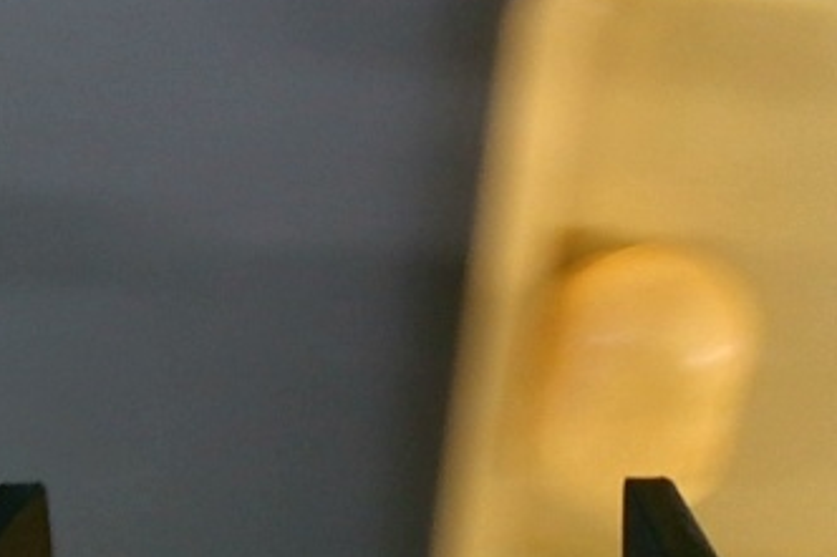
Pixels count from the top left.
To put the potato at (646,364) dead centre, is aiming the camera a bit more to the right the correct fix?
yes
What sign is the potato at (646,364)'s horizontal offset from centre if rightward counts as positive, positive or negative?
positive
